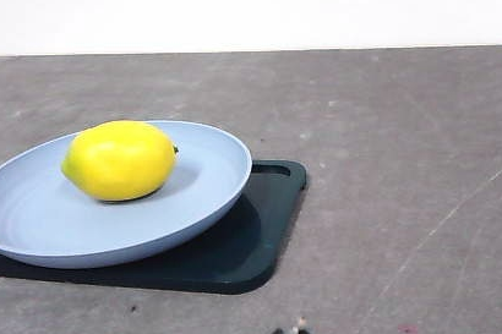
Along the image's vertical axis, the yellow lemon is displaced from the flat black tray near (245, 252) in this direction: up.
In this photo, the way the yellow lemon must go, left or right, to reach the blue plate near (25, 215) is left.
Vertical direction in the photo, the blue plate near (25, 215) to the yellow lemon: up.
